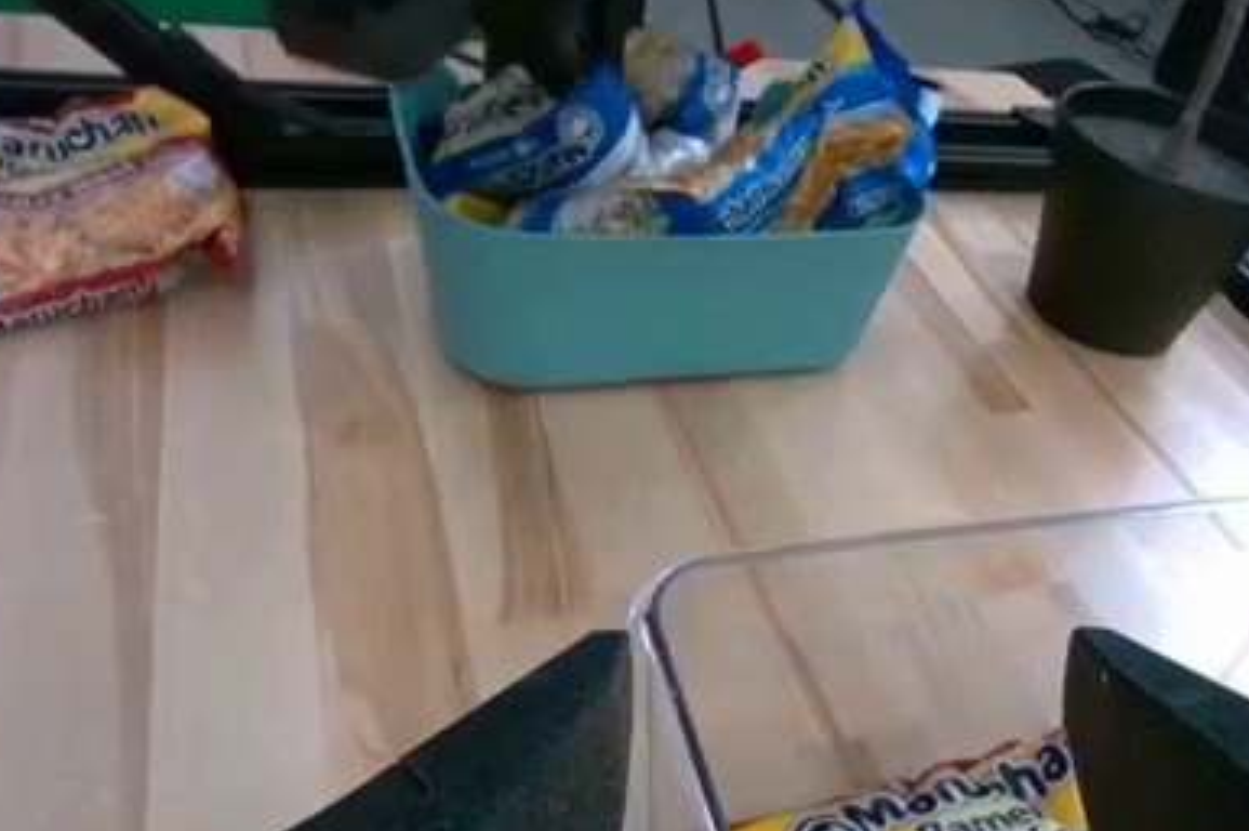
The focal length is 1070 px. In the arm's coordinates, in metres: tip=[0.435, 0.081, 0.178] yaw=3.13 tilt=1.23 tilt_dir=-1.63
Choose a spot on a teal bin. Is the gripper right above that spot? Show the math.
Teal bin: pixel (653, 271)
Spot straight below the gripper: below the image
Offset right in the image ≈ -0.041 m
Offset up in the image ≈ 0.276 m
Image right, in the arm's axes = (cos(yaw), sin(yaw)) = (cos(3.13), sin(3.13)) = (-1.000, 0.012)
Image up, in the arm's axes = (-sin(yaw), cos(yaw)) = (-0.012, -1.000)
Move = offset right × image right + offset up × image up = -0.041 × (-1.000, 0.012) + 0.276 × (-0.012, -1.000) = (0.038, -0.276) m
New position = tip + move = (0.435, 0.081) + (0.038, -0.276) = (0.473, -0.195) m
Length of the move = √(0.038² + (-0.276)²) = 0.279 m
Lined up (within 0.02 m)? 0.279 ≥ 0.02, so no
